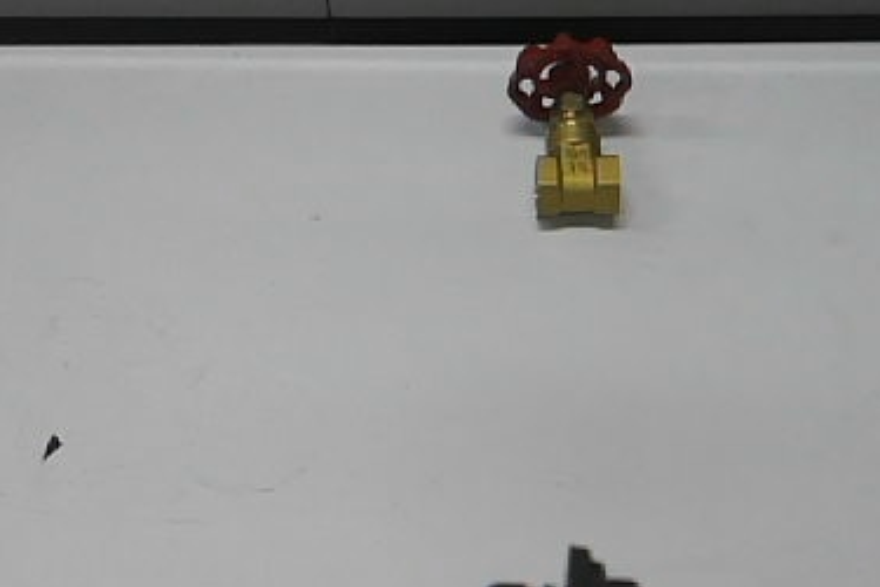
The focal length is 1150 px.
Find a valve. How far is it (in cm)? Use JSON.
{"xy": [569, 81], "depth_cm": 48.4}
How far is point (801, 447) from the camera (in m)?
0.401
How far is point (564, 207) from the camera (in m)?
0.462
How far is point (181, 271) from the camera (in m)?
0.447
